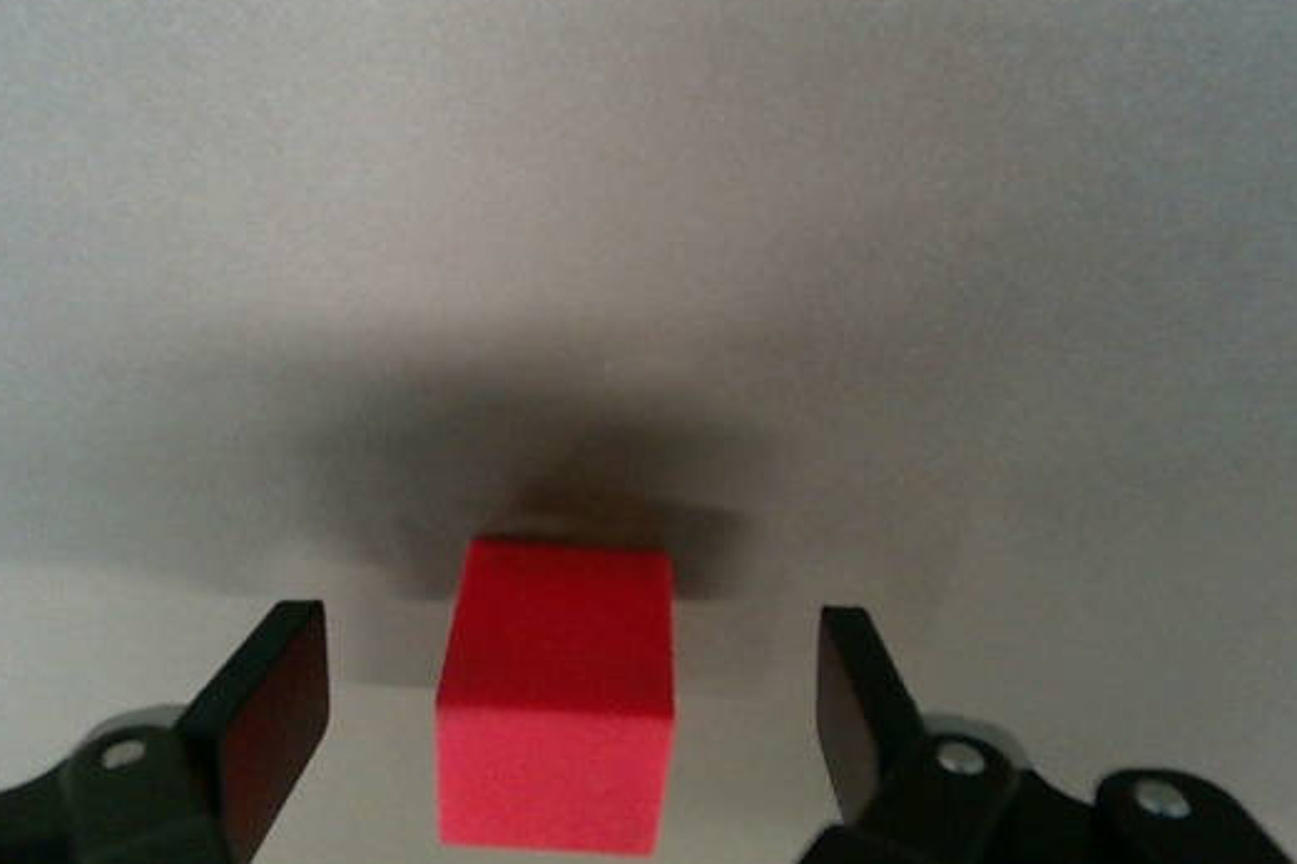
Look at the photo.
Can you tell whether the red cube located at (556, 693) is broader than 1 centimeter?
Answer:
Yes.
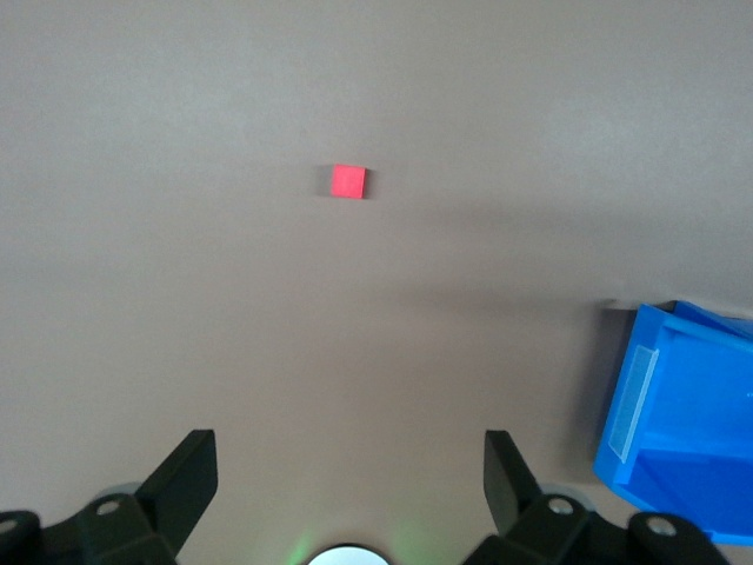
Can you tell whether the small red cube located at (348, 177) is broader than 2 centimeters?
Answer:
Yes.
